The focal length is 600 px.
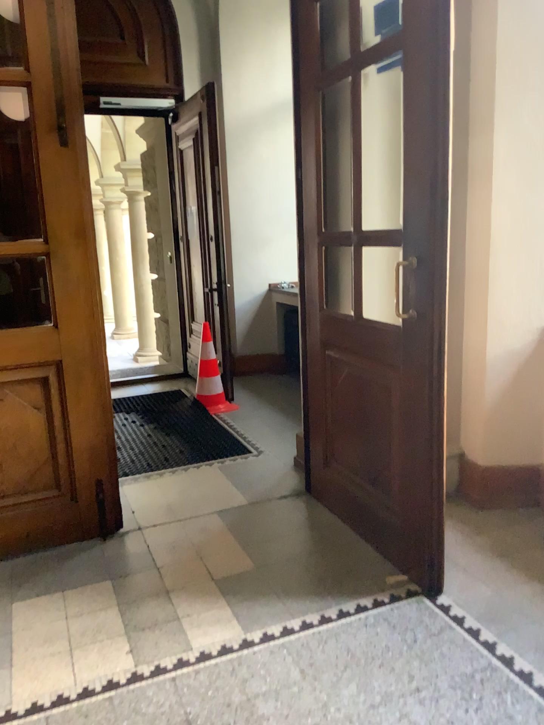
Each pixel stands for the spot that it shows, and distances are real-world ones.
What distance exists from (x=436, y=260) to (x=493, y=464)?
4.84 feet

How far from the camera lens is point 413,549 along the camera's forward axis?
251cm

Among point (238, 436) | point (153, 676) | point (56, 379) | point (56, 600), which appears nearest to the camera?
point (153, 676)

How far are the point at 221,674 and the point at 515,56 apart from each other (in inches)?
113

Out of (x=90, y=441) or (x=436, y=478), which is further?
(x=90, y=441)

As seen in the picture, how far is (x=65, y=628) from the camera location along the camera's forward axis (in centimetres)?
227

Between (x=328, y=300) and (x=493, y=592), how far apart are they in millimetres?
1510

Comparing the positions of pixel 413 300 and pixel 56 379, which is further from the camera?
pixel 56 379

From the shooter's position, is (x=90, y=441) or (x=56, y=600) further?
(x=90, y=441)

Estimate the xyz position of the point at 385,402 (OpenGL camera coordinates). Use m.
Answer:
(0.49, -0.20, -2.56)

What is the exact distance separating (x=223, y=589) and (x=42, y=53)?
7.73ft

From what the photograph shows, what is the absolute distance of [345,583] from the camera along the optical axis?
2.49 m

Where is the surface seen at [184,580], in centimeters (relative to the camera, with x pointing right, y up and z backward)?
(-37, -96, -256)

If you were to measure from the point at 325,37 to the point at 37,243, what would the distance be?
1.70 m

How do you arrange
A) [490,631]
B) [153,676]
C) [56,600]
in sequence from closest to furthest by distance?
[153,676], [490,631], [56,600]

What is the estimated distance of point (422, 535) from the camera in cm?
246

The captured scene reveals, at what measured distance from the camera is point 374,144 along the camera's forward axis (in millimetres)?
2922

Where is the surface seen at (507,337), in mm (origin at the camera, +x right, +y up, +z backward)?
(1170, 87, -2975)

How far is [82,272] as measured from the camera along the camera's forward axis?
2760 mm

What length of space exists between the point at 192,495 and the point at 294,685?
1600mm

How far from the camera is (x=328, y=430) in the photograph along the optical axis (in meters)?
3.14

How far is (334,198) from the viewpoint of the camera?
2.92m

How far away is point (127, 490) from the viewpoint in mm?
3527
